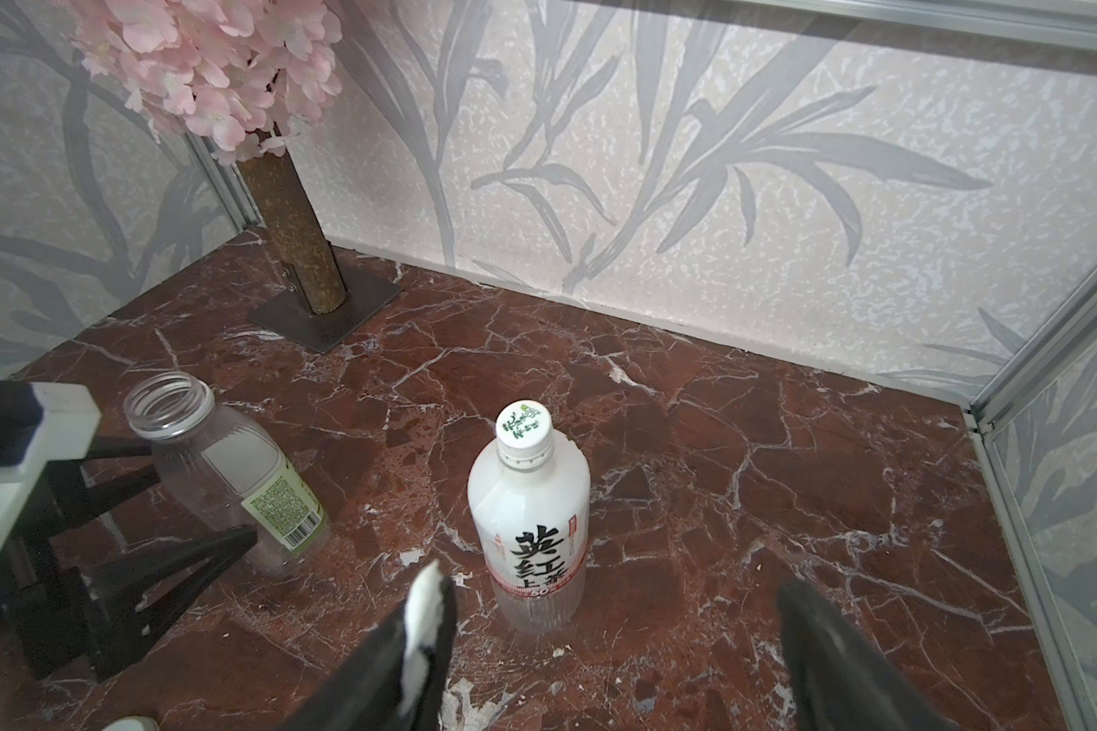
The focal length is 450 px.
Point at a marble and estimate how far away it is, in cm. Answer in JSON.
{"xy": [769, 470], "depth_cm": 49.7}
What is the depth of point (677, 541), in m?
0.436
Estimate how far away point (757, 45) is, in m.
0.442
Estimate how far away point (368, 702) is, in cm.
6.4
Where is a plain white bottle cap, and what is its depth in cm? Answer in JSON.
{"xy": [523, 426], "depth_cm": 23.8}
